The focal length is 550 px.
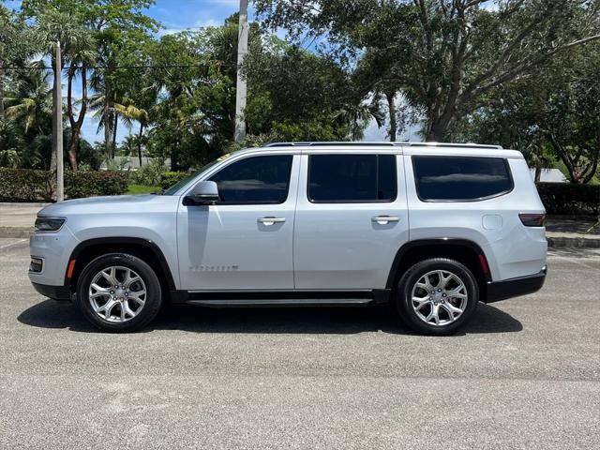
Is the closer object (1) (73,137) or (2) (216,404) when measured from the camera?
(2) (216,404)

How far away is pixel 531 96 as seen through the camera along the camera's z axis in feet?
53.9

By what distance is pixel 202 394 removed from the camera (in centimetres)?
411

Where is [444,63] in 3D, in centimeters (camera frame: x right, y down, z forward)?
(347, -388, 1330)

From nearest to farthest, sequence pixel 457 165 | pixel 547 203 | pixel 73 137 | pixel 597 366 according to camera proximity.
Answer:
pixel 597 366, pixel 457 165, pixel 547 203, pixel 73 137

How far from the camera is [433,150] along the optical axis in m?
5.70

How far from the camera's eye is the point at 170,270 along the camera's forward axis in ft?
17.8

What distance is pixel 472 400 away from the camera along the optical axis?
406 cm

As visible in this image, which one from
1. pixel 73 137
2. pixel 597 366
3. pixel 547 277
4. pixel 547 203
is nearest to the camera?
pixel 597 366

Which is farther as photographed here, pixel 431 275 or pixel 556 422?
pixel 431 275

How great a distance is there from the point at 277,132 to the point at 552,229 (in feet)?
38.8

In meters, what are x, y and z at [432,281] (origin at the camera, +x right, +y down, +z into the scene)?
(1.34, 0.57, 5.59)

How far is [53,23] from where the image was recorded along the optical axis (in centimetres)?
2464

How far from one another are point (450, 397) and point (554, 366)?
4.25 feet

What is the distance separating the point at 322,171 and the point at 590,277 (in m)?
6.04

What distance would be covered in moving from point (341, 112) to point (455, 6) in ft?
22.0

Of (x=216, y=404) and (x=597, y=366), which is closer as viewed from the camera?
(x=216, y=404)

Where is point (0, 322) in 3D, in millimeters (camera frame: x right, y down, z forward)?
(-3199, 1036, 5926)

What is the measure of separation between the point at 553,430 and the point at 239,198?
3.36m

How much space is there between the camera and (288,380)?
4414 mm

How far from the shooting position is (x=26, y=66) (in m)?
28.9

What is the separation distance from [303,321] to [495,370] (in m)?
2.20

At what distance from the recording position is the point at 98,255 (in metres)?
5.57
